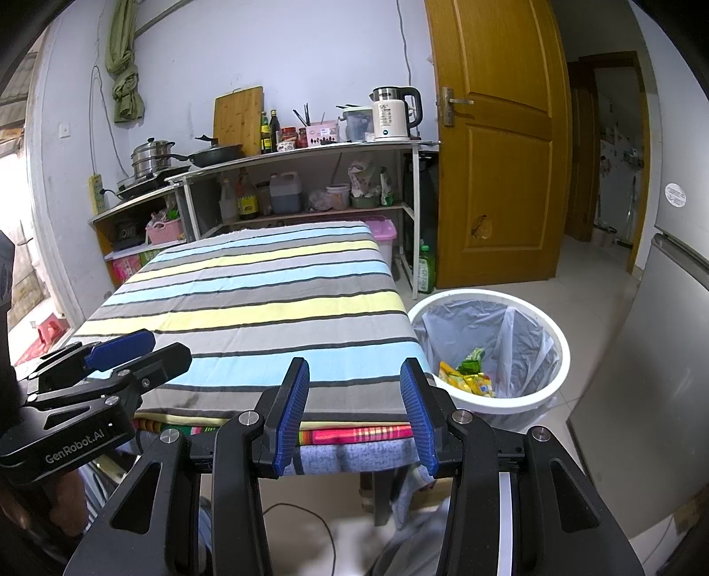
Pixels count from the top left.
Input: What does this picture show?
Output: A kitchen-like room seen past black and blue grippers, with a striped cloth on a table, a lined bin, and shelves of cookware and bottles.
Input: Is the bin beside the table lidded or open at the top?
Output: Open at the top.
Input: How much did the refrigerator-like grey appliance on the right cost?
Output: The photo can't tell.
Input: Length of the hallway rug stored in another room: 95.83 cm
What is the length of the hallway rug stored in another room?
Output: 95.83 cm
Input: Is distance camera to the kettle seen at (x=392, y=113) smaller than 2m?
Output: Yes.
